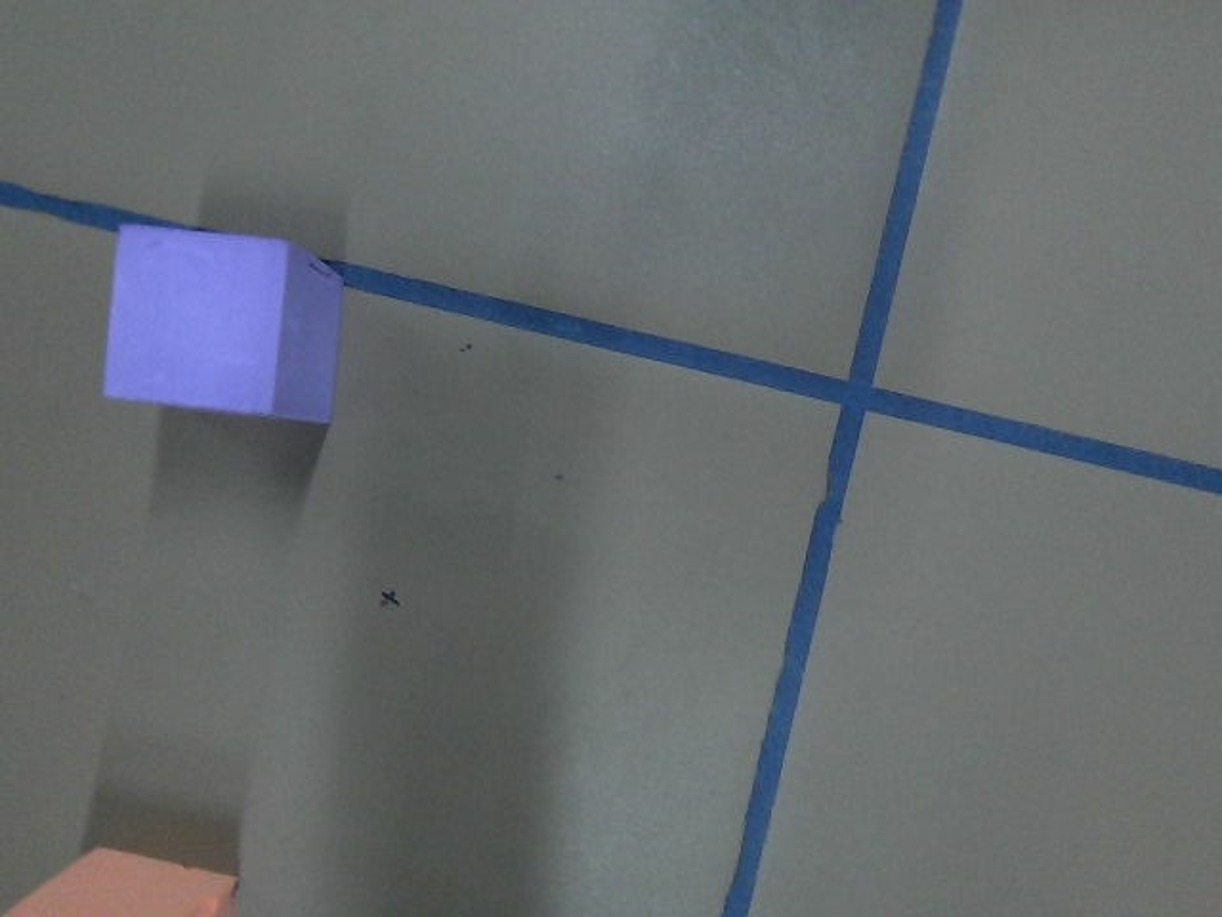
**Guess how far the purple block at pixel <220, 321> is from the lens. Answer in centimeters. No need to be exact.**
30

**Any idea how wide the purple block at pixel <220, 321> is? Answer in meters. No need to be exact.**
0.08

